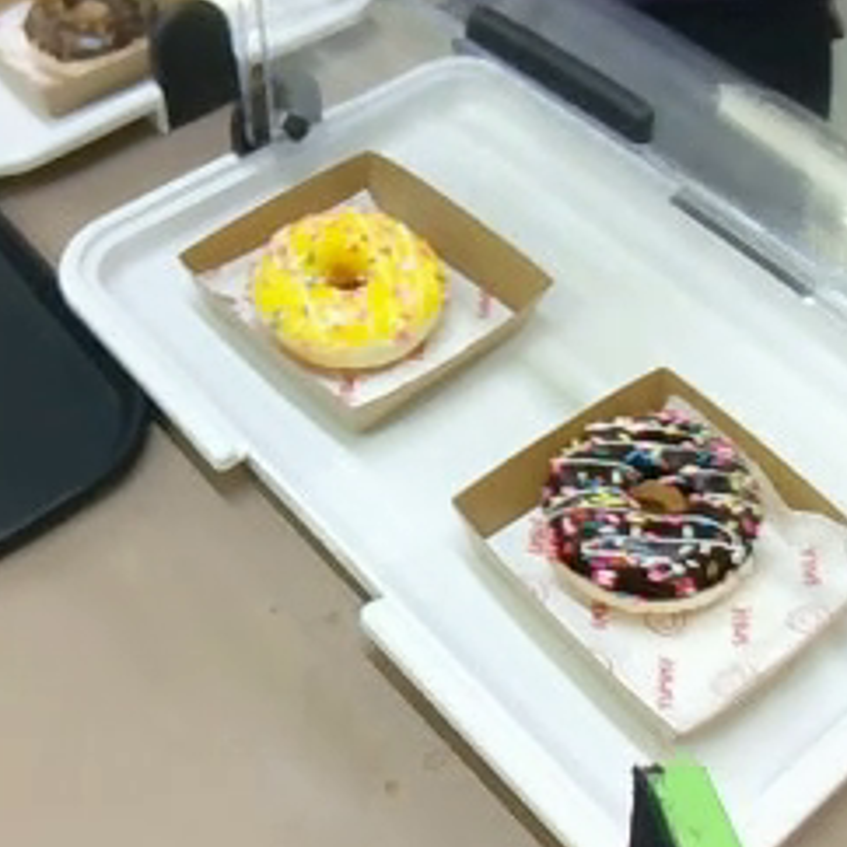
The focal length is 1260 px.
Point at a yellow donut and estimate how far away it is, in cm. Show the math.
Position in the image: (348, 288)
Edge pixels: (253, 290), (442, 290)
Apparent size = 442 - 253 = 189 px
True size ≈ 9.1 cm
Depth = focal length * true size / apparent size = 1260 * 9.1 / 189 = 60.7 cm
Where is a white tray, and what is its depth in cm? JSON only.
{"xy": [659, 295], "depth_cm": 64.1}
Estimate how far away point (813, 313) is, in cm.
62.1
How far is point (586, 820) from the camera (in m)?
0.437
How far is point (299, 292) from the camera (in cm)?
60.2
